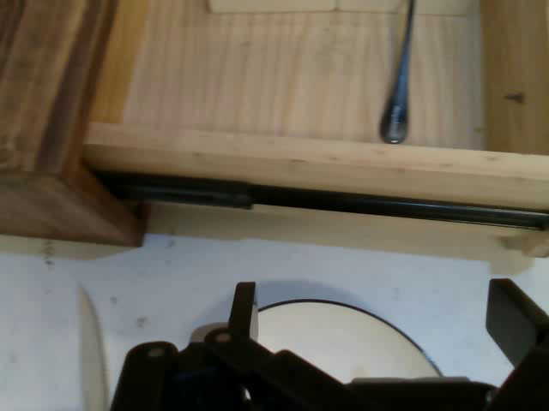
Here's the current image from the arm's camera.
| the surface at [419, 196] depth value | 32.0 cm |
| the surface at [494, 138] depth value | 37.7 cm |
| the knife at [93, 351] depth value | 37.7 cm |
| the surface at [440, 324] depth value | 36.3 cm |
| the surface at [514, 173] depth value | 28.2 cm |
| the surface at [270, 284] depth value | 38.3 cm |
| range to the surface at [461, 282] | 37.2 cm |
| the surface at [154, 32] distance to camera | 43.9 cm |
